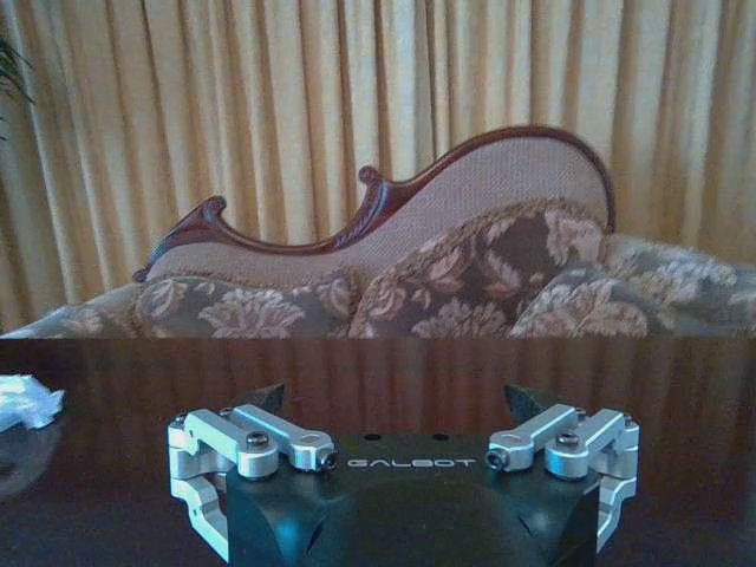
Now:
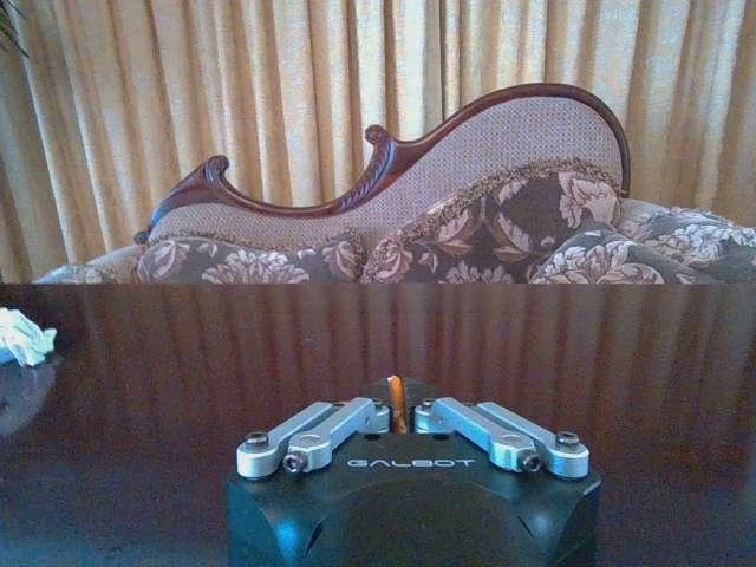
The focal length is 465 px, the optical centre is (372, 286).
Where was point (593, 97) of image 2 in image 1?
[576, 138]
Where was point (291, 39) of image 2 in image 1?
[287, 84]
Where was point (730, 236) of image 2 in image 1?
[708, 275]
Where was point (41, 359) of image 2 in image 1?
[49, 421]
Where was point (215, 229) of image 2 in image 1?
[213, 268]
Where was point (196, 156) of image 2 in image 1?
[194, 195]
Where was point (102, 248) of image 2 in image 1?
[100, 285]
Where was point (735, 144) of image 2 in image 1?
[716, 179]
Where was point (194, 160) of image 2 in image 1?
[192, 199]
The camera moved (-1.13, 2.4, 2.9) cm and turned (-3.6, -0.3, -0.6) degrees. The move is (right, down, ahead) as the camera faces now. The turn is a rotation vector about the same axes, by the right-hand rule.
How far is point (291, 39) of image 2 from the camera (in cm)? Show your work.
Same point in image 1: (287, 84)
Lens distortion: small
Corrected for the turn = (287, 84) rotated by (3.6, 0.3, 0.6) degrees = (289, 48)
Shift in y = 48 - 39 = 9 px, too small to triangulate
Depth by eye ≈ 192.5 cm
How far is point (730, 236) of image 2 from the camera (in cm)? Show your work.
Same point in image 1: (708, 275)
Lens distortion: small
Corrected for the turn = (708, 275) rotated by (3.6, 0.3, 0.6) degrees = (713, 249)
Shift in x = 713 - 730 = -17 px
Pixels from centre = 713 - 372 = 341 px
Depth = (focal length × move right - pixels from centre × move ahead) / shift = (465 × (-1.13) - 341 × 2.9) / (-17) = (-525.45 - 988.9) / (-17) = -1514.35 / (-17) = 89.1 cm
